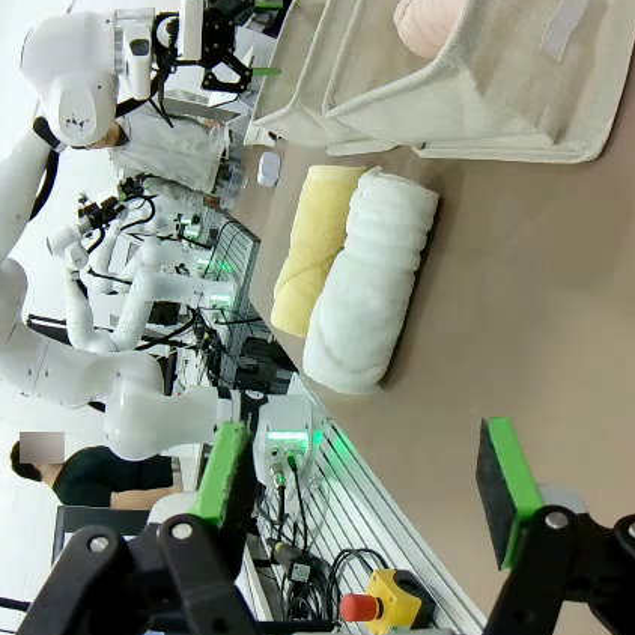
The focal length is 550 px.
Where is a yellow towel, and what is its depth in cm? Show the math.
Location: (306, 244)
Edges: (286, 331), (338, 166)
Apparent size = √((338 − 286)² + (331 − 166)²) = 173 px
True size ≈ 21.0 cm
Distance = focal length × true size / apparent size = 550 × 21.0 / 173 = 66.8 cm
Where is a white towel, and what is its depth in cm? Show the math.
Location: (373, 274)
Edges: (333, 390), (405, 177)
Apparent size = √((405 − 333)² + (390 − 177)²) = 225 px
True size ≈ 20.7 cm
Distance = focal length × true size / apparent size = 550 × 20.7 / 225 = 50.6 cm
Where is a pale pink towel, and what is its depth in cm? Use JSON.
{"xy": [440, 3], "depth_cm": 41.8}
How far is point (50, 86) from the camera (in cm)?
56.4
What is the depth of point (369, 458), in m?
0.536
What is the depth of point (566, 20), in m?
0.297
